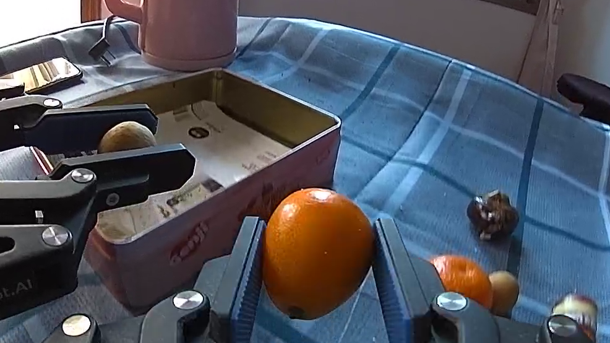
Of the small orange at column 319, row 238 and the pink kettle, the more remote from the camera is the pink kettle.
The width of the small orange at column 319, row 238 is 3.1 cm.
